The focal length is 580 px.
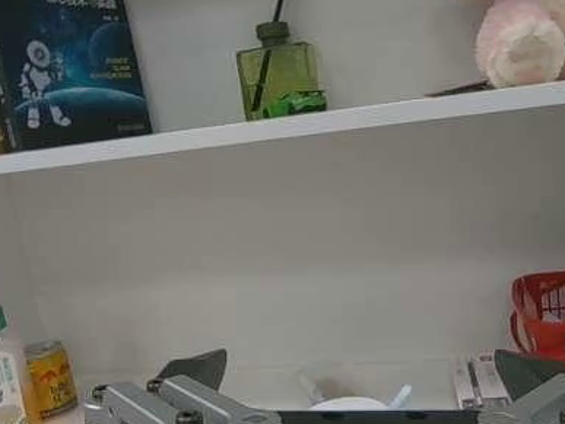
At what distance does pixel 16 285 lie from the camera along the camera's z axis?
883 mm

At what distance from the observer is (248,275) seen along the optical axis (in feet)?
2.663

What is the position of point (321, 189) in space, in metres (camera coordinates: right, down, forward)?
(0.053, -0.029, 0.760)

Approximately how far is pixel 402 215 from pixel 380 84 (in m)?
0.169

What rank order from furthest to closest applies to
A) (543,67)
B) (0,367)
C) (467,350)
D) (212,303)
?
(212,303), (467,350), (0,367), (543,67)

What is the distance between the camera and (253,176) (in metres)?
0.785

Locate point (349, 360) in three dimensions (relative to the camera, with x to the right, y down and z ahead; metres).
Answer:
(0.094, 0.207, 0.791)

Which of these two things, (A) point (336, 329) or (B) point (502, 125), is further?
(A) point (336, 329)

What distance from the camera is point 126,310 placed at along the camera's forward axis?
87.7 centimetres

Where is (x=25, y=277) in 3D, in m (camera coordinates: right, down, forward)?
(-0.387, 0.099, 0.901)

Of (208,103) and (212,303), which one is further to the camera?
(212,303)

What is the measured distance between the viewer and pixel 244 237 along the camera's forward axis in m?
0.804

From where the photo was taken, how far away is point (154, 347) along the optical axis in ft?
2.871

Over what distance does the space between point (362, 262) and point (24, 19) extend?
49.2cm

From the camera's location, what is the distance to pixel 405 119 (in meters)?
0.480

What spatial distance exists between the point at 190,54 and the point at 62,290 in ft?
1.345

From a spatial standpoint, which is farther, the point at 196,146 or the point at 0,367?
the point at 0,367

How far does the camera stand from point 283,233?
787 mm

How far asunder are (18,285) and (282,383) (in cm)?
42.7

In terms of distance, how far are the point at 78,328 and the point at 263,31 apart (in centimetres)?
53.1

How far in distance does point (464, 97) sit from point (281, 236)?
37.8cm

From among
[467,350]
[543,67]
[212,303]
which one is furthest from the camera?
[212,303]

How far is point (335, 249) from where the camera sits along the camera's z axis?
77.0 cm
